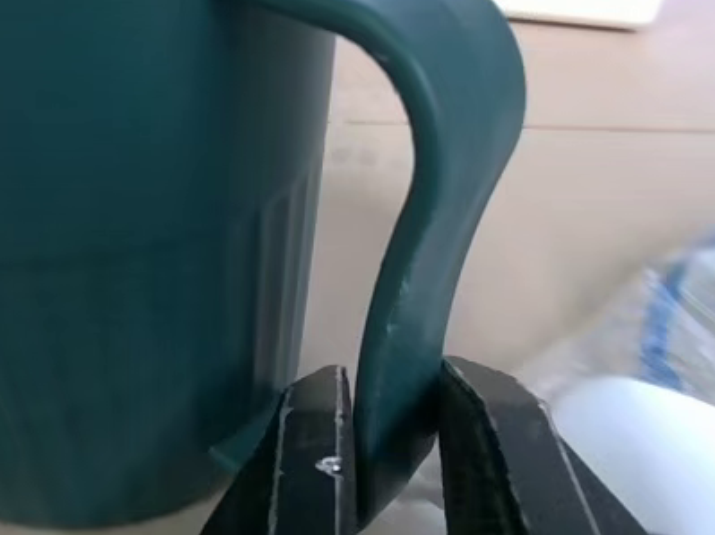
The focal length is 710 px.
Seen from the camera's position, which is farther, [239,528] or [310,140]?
[310,140]

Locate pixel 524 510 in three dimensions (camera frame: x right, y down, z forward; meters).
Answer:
(0.015, 0.022, 0.063)

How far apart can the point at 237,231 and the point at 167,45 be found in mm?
26

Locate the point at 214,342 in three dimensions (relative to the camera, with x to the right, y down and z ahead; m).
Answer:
(-0.020, 0.011, 0.098)

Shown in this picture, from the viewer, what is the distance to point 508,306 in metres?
0.164

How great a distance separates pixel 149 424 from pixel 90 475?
13mm

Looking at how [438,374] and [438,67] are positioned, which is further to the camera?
[438,374]

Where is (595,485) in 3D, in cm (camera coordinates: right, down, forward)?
(2.2, 2.0, 6.6)

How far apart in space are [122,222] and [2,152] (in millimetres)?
15

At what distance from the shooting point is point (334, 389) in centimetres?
7.8

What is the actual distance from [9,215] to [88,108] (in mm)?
16

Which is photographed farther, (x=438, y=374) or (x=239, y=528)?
(x=438, y=374)

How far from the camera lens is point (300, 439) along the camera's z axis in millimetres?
70

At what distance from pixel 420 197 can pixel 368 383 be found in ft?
0.073

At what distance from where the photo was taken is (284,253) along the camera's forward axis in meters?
0.103

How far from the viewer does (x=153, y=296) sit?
0.087m

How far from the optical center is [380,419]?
0.080 meters

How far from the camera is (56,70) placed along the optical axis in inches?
2.71

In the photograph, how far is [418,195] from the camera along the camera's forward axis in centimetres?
7.2

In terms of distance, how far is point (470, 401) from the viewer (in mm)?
77
